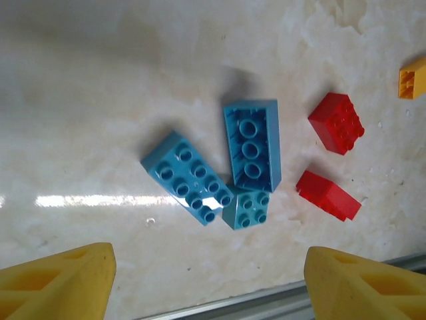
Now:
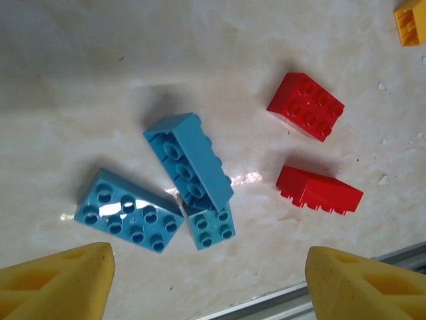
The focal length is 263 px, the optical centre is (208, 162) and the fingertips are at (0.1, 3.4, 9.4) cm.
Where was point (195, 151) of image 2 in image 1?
[272, 132]
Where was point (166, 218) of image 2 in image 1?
[222, 191]
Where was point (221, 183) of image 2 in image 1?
[278, 167]
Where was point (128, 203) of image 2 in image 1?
[201, 167]
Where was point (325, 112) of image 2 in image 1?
[351, 131]
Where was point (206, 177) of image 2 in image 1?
[272, 158]
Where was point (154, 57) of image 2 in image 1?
[246, 45]
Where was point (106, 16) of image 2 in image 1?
out of view
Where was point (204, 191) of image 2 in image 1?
[263, 171]
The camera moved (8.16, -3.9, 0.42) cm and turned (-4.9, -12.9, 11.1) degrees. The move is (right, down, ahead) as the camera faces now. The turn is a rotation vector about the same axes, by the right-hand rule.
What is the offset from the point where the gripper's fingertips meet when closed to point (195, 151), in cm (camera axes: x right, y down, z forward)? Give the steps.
Same point in image 1: (272, 132)
Lens distortion: small
With the camera's turn undone = (272, 132) rotated by (4.9, 12.9, -11.1) degrees = (331, 86)
Parallax in x = 331 - 195 = 136 px
Pixels from centre = 331 - 208 = 123 px
Depth = (focal length * move right - pixels from centre * move ahead) / parallax = (263 * 8.16 - 123 * 0.42) / 136 = (2146.08 - 51.66) / 136 = 2094.42 / 136 = 15.4 cm
Right of the camera = (x - centre x) * depth / focal length = (195 - 208) * 15.4 / 263 = -0.8 cm
Down from the camera = (y - centre y) * depth / focal length = (151 - 162) * 15.4 / 263 = -0.6 cm
From the fingertips = (right, down, depth) - fingertips = (-0.8, -0.6, 15.4) - (0.1, 3.4, 9.4) = (-0.9, -4.0, 6.0) cm
Between the fingers? no
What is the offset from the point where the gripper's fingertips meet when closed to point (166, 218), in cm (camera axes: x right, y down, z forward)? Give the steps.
Same point in image 1: (222, 191)
Lens distortion: small
With the camera's turn undone = (222, 191) rotated by (4.9, 12.9, -11.1) degrees = (286, 160)
Parallax in x = 286 - 166 = 120 px
Pixels from centre = 286 - 208 = 78 px
Depth = (focal length * move right - pixels from centre * move ahead) / parallax = (263 * 8.16 - 78 * 0.42) / 120 = (2146.08 - 32.76) / 120 = 2113.32 / 120 = 17.6 cm
Right of the camera = (x - centre x) * depth / focal length = (166 - 208) * 17.6 / 263 = -2.8 cm
Down from the camera = (y - centre y) * depth / focal length = (218 - 162) * 17.6 / 263 = 3.7 cm
From the fingertips = (right, down, depth) - fingertips = (-2.8, 3.7, 17.6) - (0.1, 3.4, 9.4) = (-2.9, 0.3, 8.2) cm
Between the fingers? no
